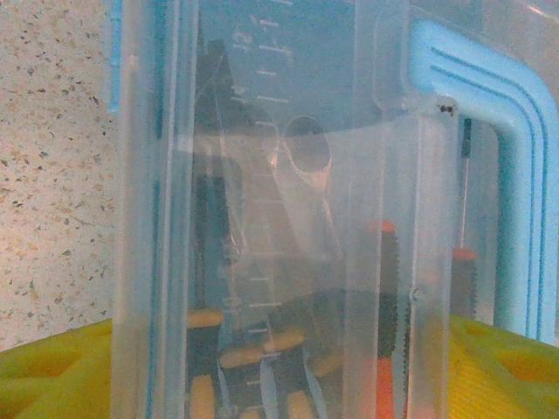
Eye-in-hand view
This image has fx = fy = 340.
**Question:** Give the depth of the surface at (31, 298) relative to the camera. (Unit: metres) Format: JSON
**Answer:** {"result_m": 0.158}

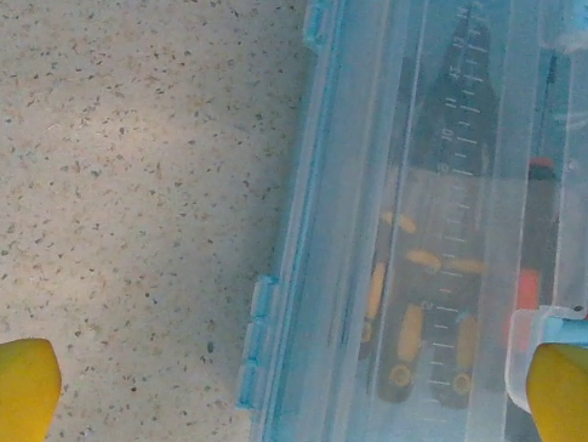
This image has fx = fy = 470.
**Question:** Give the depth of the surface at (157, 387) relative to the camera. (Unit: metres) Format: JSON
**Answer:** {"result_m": 0.235}

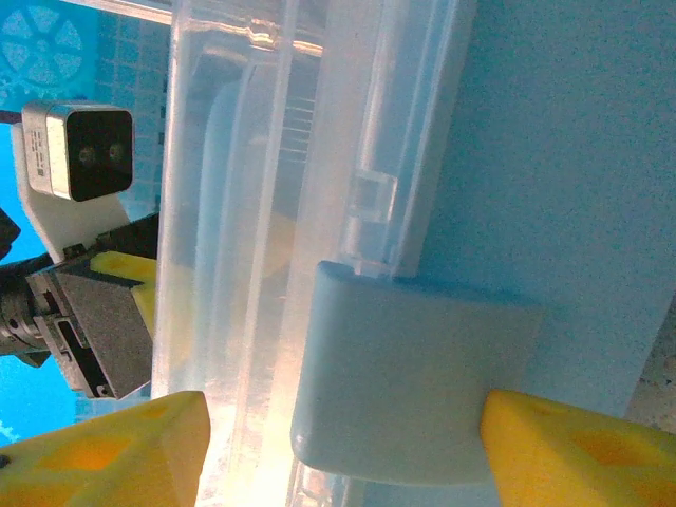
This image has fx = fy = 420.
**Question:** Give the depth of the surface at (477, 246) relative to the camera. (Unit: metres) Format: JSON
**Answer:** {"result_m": 0.090}

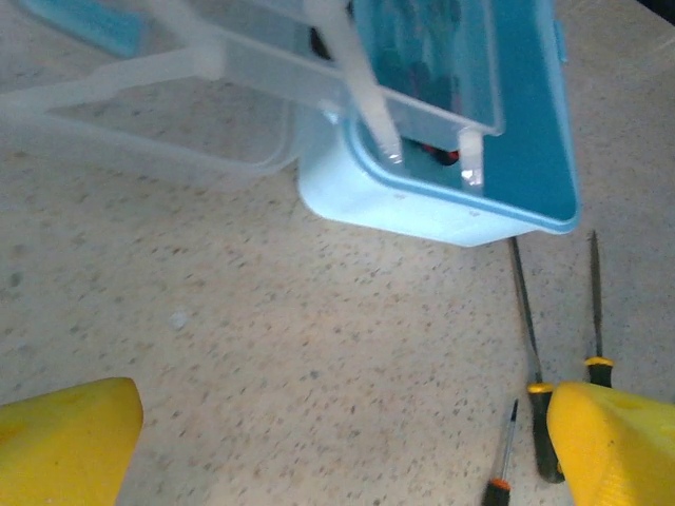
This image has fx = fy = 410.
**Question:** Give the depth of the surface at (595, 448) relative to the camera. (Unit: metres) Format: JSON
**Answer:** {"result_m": 0.077}

